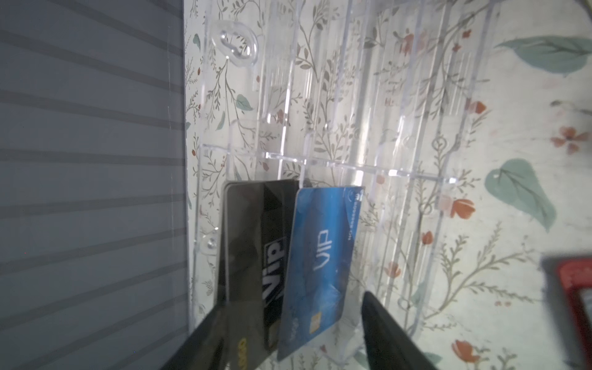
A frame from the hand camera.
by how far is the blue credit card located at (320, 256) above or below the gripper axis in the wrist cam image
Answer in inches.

up: 0.3 in

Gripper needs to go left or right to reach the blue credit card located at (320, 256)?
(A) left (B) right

B

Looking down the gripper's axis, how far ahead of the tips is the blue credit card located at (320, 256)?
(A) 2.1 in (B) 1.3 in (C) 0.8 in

C

